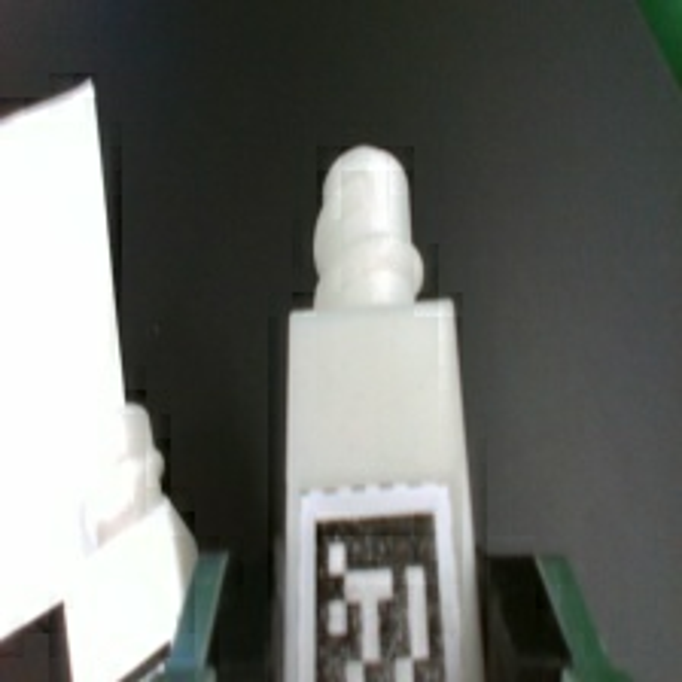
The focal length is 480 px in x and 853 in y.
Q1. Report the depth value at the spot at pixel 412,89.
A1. 21.7 cm

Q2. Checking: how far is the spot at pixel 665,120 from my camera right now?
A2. 21.4 cm

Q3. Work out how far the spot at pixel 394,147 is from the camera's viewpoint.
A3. 20.9 cm

